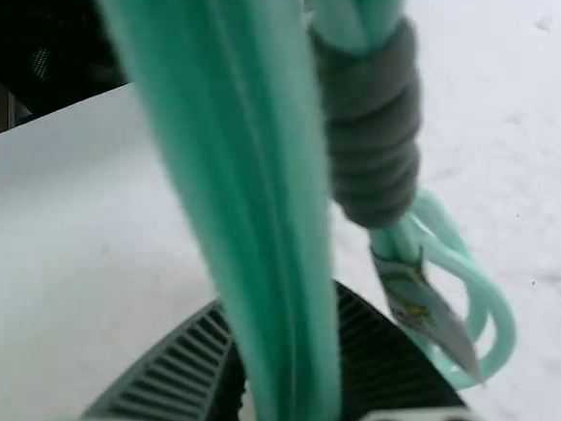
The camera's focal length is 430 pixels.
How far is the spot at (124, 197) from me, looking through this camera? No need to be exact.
around 14 inches
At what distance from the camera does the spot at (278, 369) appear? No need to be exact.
around 4 inches
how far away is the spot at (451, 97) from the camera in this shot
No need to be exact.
around 14 inches
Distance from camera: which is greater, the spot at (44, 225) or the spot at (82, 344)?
the spot at (44, 225)
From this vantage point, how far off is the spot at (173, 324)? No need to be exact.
around 11 inches
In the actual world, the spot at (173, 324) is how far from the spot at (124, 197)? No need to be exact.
around 5 inches
